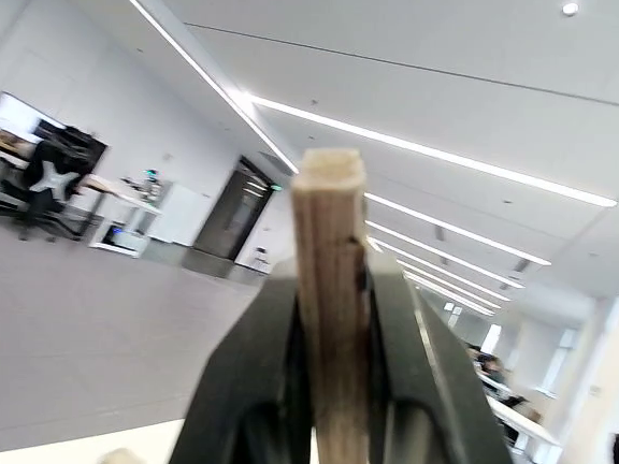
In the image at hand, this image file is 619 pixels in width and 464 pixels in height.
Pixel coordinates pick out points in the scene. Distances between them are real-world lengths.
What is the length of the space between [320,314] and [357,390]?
0.021m

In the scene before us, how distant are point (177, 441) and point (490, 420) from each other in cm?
4.9

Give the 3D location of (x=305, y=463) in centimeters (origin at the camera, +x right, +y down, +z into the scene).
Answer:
(-0.1, 5.1, 6.9)

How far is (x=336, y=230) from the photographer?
0.207ft

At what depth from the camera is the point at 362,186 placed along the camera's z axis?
0.063 meters

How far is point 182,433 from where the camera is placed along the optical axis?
0.168 ft

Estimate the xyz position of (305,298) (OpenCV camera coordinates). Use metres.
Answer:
(-0.001, 0.014, 0.067)

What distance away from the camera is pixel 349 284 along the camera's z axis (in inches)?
2.58

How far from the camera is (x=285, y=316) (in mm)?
66

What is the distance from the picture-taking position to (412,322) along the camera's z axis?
62 millimetres

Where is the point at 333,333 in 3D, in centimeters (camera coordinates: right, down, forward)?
(0.5, 2.2, 6.8)

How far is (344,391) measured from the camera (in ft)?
0.239

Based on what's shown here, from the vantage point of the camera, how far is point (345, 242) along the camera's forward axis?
0.209 feet

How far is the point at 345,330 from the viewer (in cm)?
6.8
